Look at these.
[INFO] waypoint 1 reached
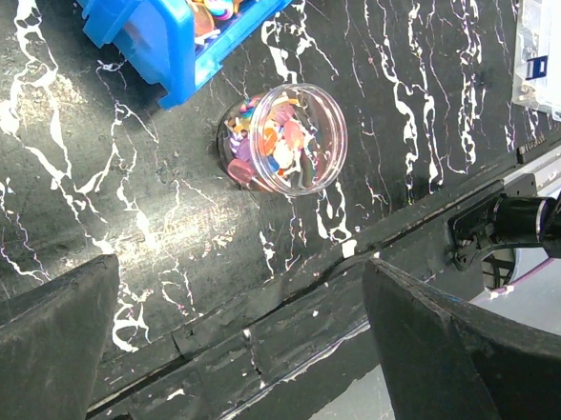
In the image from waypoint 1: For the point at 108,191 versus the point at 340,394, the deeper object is the point at 340,394.
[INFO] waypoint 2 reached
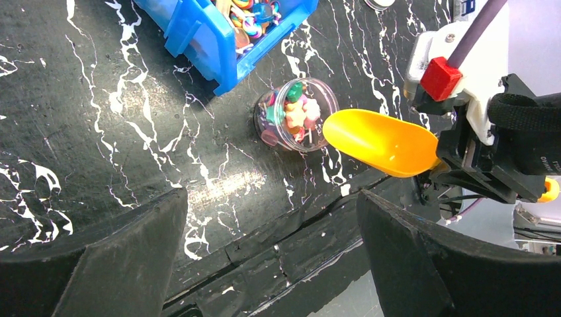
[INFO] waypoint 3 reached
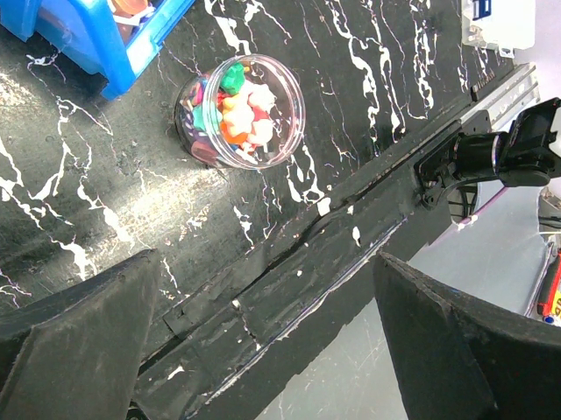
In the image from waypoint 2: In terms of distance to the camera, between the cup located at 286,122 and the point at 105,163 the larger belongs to the cup located at 286,122.
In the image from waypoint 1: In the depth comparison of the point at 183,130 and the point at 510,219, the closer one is the point at 183,130.
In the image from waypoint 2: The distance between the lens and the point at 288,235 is 0.38 m.
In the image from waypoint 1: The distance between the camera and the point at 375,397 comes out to 0.46 m.
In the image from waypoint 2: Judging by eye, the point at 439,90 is 0.16 m from the camera.
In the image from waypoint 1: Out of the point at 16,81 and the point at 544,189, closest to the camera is the point at 16,81.
